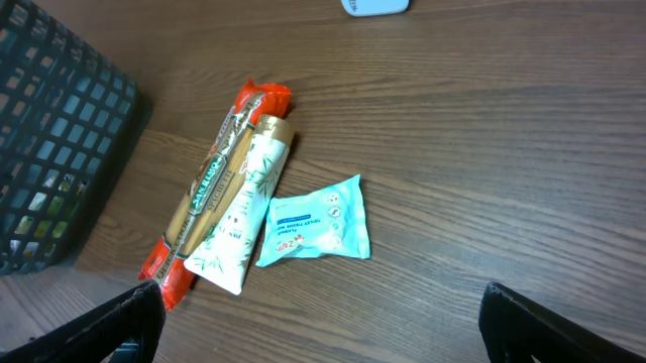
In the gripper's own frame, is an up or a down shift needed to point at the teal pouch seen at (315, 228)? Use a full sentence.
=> In the tool frame, the vertical direction toward the teal pouch seen at (315, 228) is down.
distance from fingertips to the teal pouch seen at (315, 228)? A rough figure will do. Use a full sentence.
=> The distance separating the teal pouch seen at (315, 228) from the fingertips is 25 cm.
